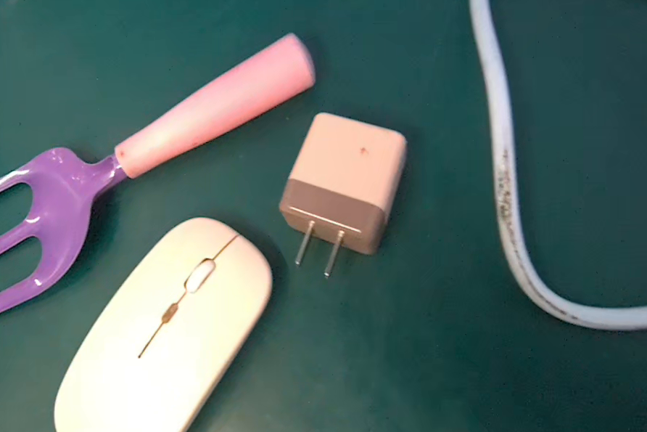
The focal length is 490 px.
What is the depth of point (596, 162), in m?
0.200
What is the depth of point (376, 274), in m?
0.208
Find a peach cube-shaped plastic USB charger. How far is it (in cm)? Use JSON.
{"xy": [342, 184], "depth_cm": 19.8}
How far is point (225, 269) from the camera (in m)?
0.205
